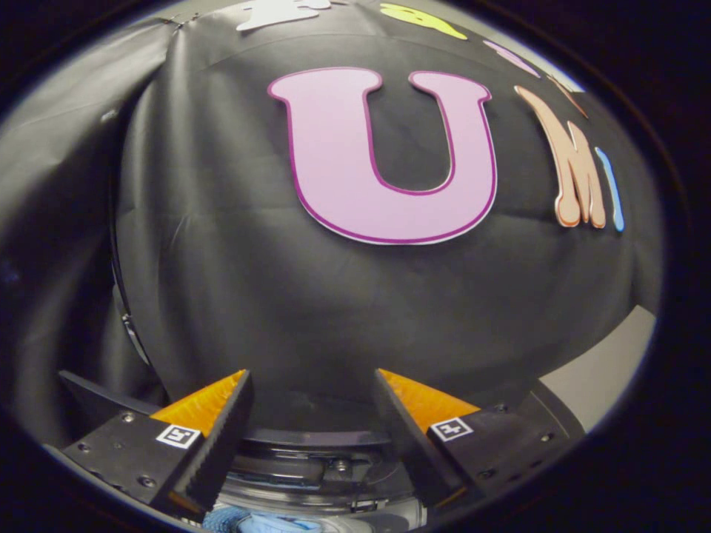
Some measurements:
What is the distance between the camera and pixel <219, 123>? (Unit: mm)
234 mm.
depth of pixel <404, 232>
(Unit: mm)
288 mm.
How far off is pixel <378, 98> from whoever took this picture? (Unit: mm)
237 mm.
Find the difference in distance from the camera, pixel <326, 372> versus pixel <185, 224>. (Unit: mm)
73 mm.
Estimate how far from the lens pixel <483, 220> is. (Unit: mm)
286 mm.
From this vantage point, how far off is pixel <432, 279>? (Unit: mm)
307 mm.
